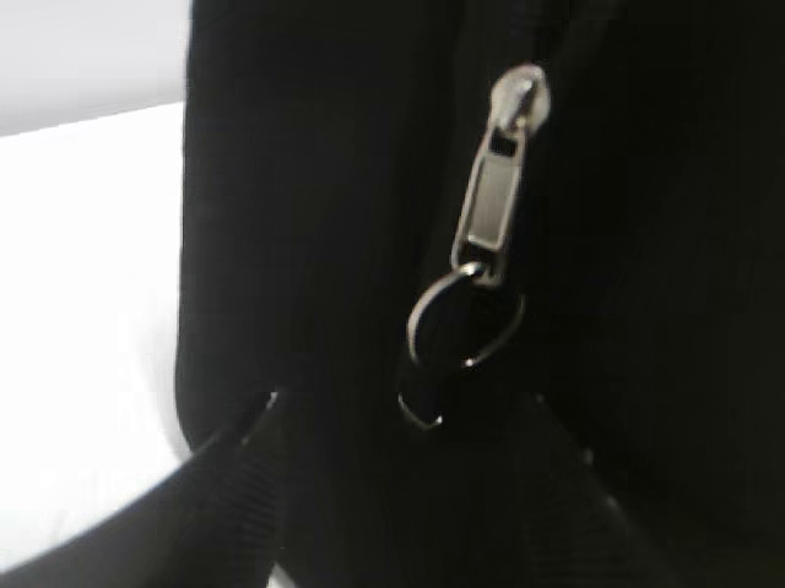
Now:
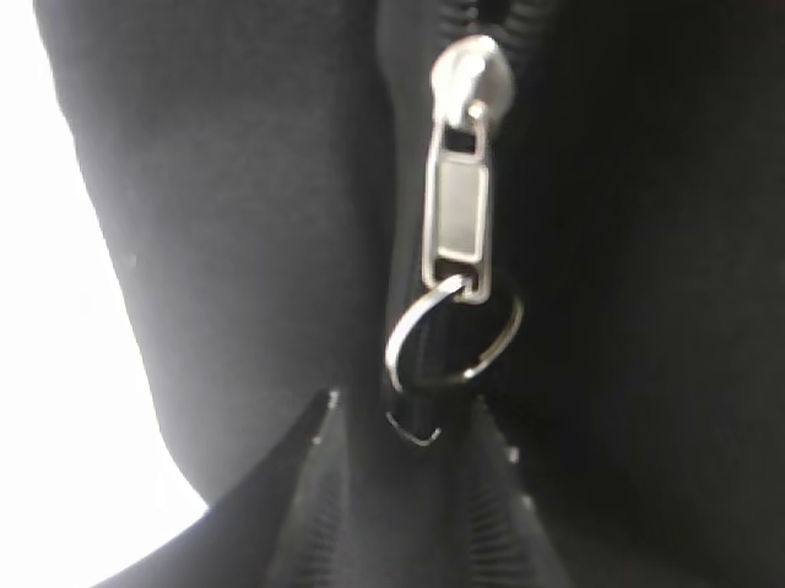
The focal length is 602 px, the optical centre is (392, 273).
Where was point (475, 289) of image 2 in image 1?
[491, 276]
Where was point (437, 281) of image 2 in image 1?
[460, 264]
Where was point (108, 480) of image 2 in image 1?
[118, 432]
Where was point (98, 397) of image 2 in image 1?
[121, 359]
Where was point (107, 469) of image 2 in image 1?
[118, 422]
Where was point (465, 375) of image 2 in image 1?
[466, 364]
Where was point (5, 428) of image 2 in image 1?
[31, 371]
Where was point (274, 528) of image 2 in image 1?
on the gripper
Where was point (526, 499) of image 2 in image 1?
on the gripper
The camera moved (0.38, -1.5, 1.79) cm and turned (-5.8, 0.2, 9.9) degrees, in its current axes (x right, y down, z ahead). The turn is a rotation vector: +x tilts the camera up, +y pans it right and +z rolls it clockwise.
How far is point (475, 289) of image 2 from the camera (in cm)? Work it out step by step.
Same point in image 1: (491, 276)
Lens distortion: small
Corrected for the turn = (491, 276) rotated by (5.8, -0.2, -9.9) degrees = (483, 198)
Disparity in y = 198 - 289 = -91 px
Pixels from centre = 198 - 273 = -75 px
Depth = (focal length × move down - pixels from centre × move ahead) / disparity = (602 × (-1.5) - (-75) × 1.79) / (-91) = (-903 - (-134.25)) / (-91) = -768.75 / (-91) = 8.4 cm
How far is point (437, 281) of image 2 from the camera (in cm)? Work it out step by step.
Same point in image 1: (460, 264)
Lens distortion: small
Corrected for the turn = (460, 264) rotated by (5.8, -0.2, -9.9) degrees = (451, 192)
Disparity in y = 192 - 281 = -89 px
Pixels from centre = 192 - 273 = -81 px
Depth = (focal length × move down - pixels from centre × move ahead) / disparity = (602 × (-1.5) - (-81) × 1.79) / (-89) = (-903 - (-144.99)) / (-89) = -758.01 / (-89) = 8.5 cm
